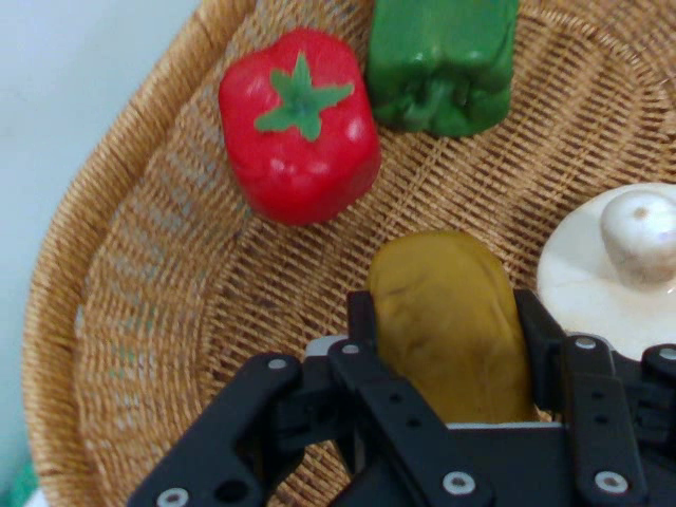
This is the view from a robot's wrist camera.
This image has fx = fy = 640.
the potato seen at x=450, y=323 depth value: 17.2 centimeters
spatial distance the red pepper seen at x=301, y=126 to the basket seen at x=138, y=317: 11.8 centimeters
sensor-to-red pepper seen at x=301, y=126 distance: 25.9 centimeters
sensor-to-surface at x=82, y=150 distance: 36.7 centimeters
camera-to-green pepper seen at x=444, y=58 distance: 25.9 centimeters
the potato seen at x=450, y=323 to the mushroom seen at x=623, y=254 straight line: 7.8 centimeters
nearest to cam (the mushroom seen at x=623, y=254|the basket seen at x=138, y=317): The mushroom
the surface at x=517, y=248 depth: 29.4 centimeters
